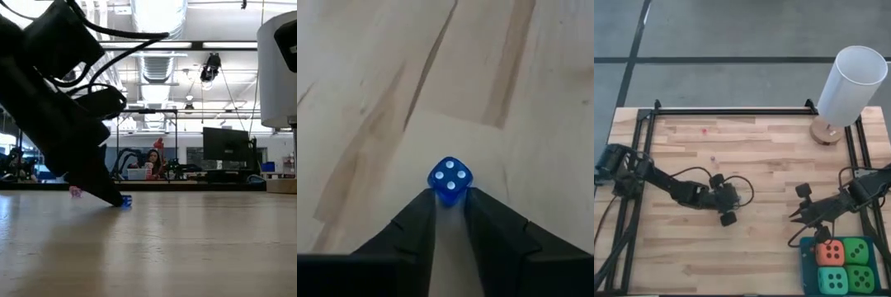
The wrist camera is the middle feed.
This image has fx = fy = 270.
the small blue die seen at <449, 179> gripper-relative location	left by 0.2 centimeters / up by 1.1 centimeters / back by 0.5 centimeters
